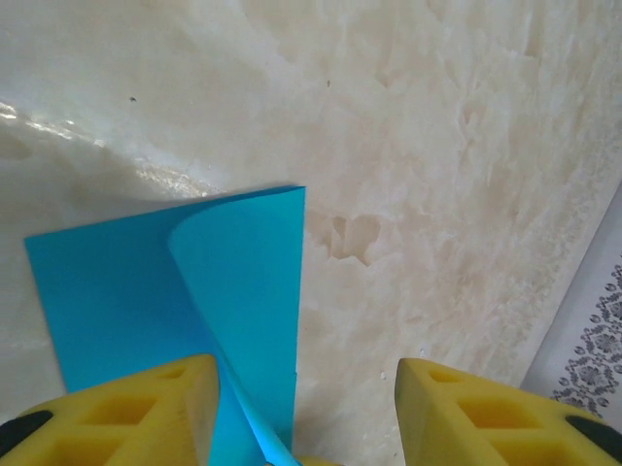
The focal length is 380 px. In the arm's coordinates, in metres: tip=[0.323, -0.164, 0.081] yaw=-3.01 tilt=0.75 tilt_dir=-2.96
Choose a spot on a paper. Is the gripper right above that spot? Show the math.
Paper: pixel (243, 282)
Spot straight below the gripper: (184, 276)
Error right in the picture ≈ 0.024 m
Error up in the picture ≈ -0.011 m
Picture right, in the arm's axes = (cos(yaw), sin(yaw)) = (cos(-3.01), sin(-3.01)) = (-0.991, -0.131)
Picture up, in the arm's axes = (-sin(yaw), cos(yaw)) = (0.131, -0.991)
Move = error right * picture right + error up * picture up = 0.024 * (-0.991, -0.131) + (-0.011) * (0.131, -0.991) = (-0.025, 0.008) m
New position = tip + move = (0.323, -0.164) + (-0.025, 0.008) = (0.298, -0.156) m
Distance to move = sqrt((-0.025)^2 + 0.008^2) = 0.026 m
Lined up (within 0.02 m)? 0.026 >= 0.02, so no
